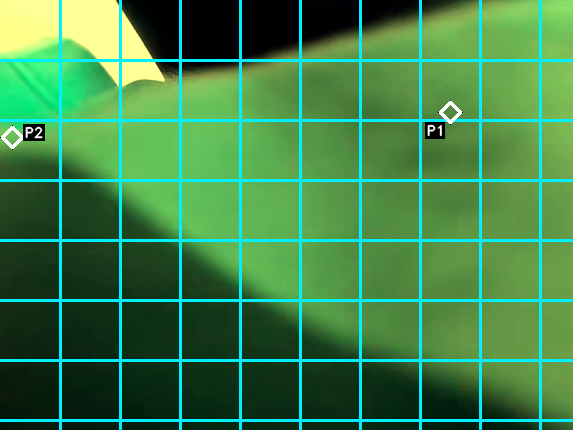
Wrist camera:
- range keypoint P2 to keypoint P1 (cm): 9.1
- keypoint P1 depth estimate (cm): 6.0
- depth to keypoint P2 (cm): 5.6
